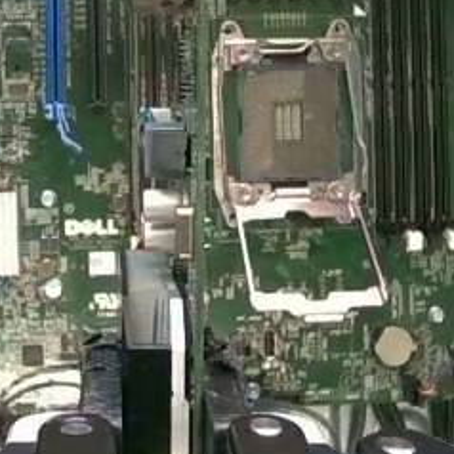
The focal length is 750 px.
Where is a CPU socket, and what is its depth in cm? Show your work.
Position in the image: (288, 149)
Edges: (287, 39), (290, 213)
Size in pixels = sqrt((290 - 287)^2 + (213 - 39)^2) = 174 px
True size ≈ 8.7 cm
Distance = focal length * true size / size in pixels = 750 * 8.7 / 174 = 37.5 cm
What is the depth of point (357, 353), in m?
0.38
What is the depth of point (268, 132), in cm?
37.7
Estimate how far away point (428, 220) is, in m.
0.38
